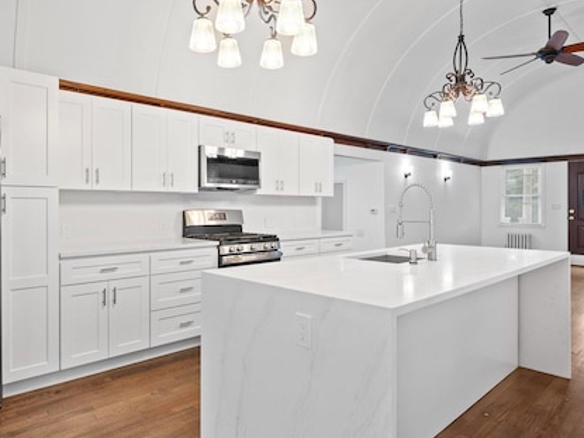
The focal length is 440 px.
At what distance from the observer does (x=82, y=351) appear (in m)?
3.19

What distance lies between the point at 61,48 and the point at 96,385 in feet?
8.76

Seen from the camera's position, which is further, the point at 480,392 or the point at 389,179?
the point at 389,179

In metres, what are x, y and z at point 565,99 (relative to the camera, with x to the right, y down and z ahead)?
(5.61, -2.50, 9.91)

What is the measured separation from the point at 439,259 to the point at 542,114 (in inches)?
345

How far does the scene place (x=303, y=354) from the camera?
182 centimetres

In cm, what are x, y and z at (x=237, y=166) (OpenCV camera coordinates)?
(-62, -58, 483)

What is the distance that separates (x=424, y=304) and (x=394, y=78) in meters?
5.80

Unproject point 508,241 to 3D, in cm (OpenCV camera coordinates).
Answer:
(486, 50, 1077)

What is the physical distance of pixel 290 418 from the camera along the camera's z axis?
6.14ft

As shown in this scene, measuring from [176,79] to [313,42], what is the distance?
2366 millimetres

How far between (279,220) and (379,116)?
2.70 meters

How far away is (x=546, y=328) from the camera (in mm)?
3670

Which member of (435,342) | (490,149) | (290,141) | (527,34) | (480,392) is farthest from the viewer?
(490,149)

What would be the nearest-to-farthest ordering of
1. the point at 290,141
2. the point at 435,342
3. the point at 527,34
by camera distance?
the point at 435,342 < the point at 290,141 < the point at 527,34

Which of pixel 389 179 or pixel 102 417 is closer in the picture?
pixel 102 417

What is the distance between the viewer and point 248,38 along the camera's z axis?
464cm

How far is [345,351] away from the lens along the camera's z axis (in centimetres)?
168

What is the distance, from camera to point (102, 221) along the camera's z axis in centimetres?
398

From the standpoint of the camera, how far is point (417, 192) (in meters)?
8.71

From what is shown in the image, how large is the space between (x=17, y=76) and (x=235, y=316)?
2296mm

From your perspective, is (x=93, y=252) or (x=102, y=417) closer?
(x=102, y=417)

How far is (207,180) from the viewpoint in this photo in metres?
4.51
